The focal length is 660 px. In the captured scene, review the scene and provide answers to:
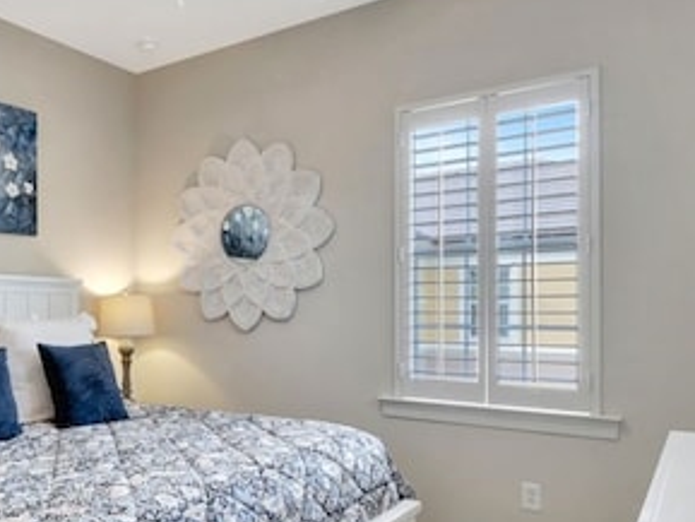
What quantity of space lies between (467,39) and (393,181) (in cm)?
70

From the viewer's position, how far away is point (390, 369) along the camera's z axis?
11.3 feet

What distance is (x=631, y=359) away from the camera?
9.92 ft

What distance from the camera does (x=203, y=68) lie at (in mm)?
4121

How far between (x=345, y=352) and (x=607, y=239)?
1268mm

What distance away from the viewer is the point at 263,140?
3883mm

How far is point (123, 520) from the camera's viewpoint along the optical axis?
1.41 meters

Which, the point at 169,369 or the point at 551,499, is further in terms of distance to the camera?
the point at 169,369

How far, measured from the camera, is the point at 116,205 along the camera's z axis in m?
4.16

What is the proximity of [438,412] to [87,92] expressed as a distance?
2770 millimetres

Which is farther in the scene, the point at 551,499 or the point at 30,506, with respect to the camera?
the point at 551,499

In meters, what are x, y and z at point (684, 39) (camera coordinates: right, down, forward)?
(1.23, -0.82, 3.08)

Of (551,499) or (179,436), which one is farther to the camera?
(551,499)

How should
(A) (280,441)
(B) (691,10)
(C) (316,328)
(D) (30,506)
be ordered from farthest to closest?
(C) (316,328) > (B) (691,10) > (A) (280,441) > (D) (30,506)

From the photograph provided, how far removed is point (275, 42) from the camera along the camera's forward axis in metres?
3.89

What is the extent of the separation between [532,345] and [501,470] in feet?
1.92

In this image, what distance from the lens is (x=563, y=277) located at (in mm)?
3150

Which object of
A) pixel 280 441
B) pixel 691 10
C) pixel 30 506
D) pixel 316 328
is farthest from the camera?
pixel 316 328

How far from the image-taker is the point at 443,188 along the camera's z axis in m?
3.41

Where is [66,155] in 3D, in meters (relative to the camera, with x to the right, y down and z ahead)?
(-1.68, -0.64, 3.80)

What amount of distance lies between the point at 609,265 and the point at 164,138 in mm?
2624

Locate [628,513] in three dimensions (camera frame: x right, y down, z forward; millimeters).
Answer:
(1114, 1054, 2984)

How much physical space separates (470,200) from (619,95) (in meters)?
0.68
